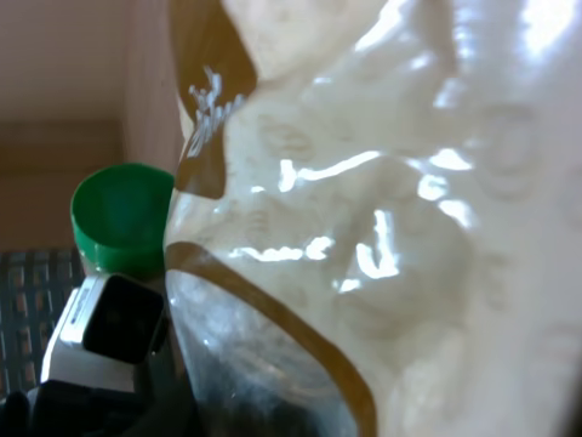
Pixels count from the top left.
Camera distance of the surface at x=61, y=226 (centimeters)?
81.7 cm
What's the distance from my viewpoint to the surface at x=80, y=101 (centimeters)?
78.0 cm
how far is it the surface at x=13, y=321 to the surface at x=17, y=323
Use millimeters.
4 mm
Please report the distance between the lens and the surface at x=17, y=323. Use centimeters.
38.1 cm
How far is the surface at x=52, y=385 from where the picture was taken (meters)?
0.181 m
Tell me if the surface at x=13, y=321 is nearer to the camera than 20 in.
Yes
